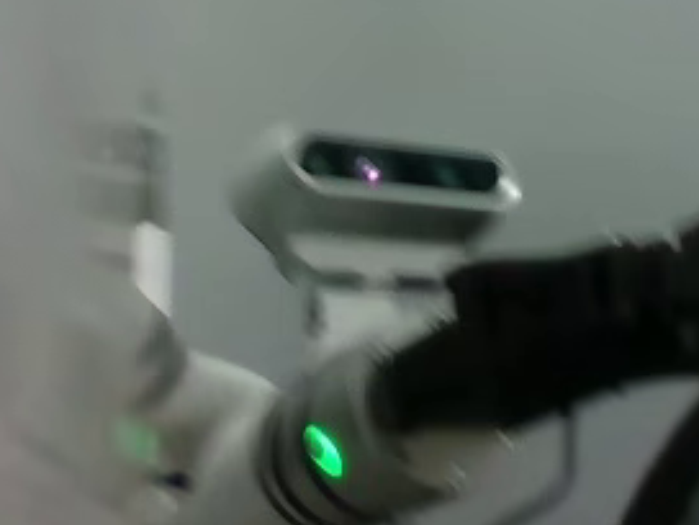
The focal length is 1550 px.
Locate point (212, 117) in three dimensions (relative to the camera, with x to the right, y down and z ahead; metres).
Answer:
(-0.072, -0.077, 0.825)

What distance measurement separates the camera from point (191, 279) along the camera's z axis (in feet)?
2.778

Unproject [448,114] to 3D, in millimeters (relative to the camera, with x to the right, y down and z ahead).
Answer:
(51, -77, 807)

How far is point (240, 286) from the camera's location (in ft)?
2.769

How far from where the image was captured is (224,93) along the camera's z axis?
32.31 inches

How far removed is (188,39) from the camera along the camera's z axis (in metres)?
0.817

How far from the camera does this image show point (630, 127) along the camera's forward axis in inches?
31.44

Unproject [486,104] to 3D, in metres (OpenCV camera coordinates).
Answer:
(0.071, -0.082, 0.803)

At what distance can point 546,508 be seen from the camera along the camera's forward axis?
0.870 m

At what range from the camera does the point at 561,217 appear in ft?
2.679

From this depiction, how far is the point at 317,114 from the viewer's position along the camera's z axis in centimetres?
81.6

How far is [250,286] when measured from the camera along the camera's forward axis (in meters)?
0.844
